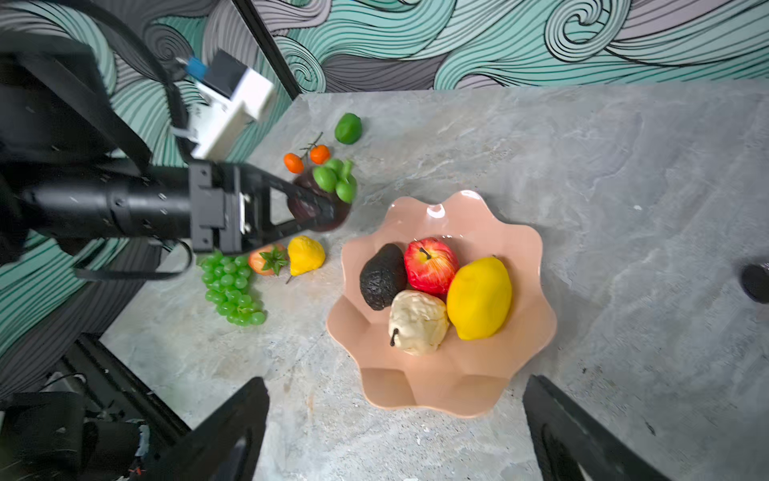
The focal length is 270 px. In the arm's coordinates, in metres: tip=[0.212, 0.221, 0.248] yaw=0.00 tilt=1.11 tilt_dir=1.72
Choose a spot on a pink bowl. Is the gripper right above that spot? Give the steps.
Pink bowl: pixel (457, 387)
Spot straight below the gripper: (457, 425)
Offset right in the picture: about 0.008 m
Offset up in the picture: about 0.028 m
Picture right, in the arm's axes = (cos(yaw), sin(yaw)) = (cos(0.00), sin(0.00)) = (1.000, 0.000)
Picture up, in the arm's axes = (-sin(yaw), cos(yaw)) = (0.000, 1.000)
Move = offset right * picture right + offset up * picture up = 0.008 * (1.000, 0.000) + 0.028 * (0.000, 1.000) = (0.008, 0.028) m
Goal = tip + move = (0.212, 0.221) + (0.008, 0.028) = (0.220, 0.249) m
Distance to move = sqrt(0.008^2 + 0.028^2) = 0.029 m
Lined up (within 0.02 m)? 0.029 >= 0.02, so no
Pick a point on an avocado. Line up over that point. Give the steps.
Avocado: pixel (383, 277)
Spot straight below the gripper: (457, 425)
Offset right in the picture: about -0.060 m
Offset up in the picture: about 0.133 m
Picture right, in the arm's axes = (cos(yaw), sin(yaw)) = (cos(0.00), sin(0.00)) = (1.000, 0.000)
Picture up, in the arm's axes = (-sin(yaw), cos(yaw)) = (0.000, 1.000)
Move = offset right * picture right + offset up * picture up = -0.060 * (1.000, 0.000) + 0.133 * (0.000, 1.000) = (-0.060, 0.133) m
Goal = tip + move = (0.212, 0.221) + (-0.060, 0.133) = (0.152, 0.354) m
Distance to move = sqrt((-0.060)^2 + 0.133^2) = 0.146 m
Lined up to begin with (within 0.02 m)? 0.146 >= 0.02, so no
